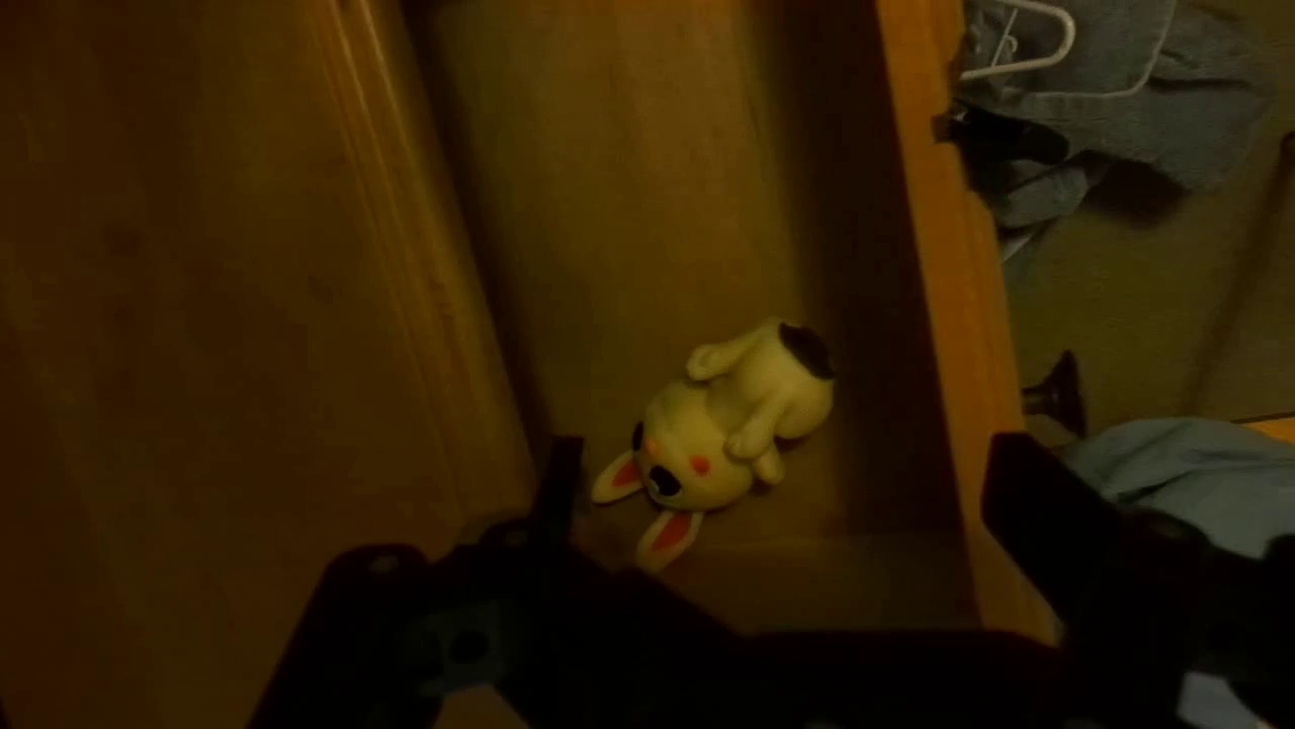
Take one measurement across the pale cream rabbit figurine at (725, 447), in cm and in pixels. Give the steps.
Actual size: about 5.8 cm
Opposite edges: (660, 390), (763, 481)
Size in pixels = sqrt((763 - 660)^2 + (481 - 390)^2) = 137 px
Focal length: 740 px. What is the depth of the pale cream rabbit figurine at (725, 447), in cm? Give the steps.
Distance = focal length * actual size / size in pixels = 740 * 5.8 / 137 = 31.3 cm
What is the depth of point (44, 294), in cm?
26.3
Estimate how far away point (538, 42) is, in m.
0.342
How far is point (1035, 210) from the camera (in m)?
0.722
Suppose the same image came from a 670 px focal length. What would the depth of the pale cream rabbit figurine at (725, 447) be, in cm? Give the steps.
Distance = focal length * actual size / size in pixels = 670 * 5.8 / 137 = 28.4 cm
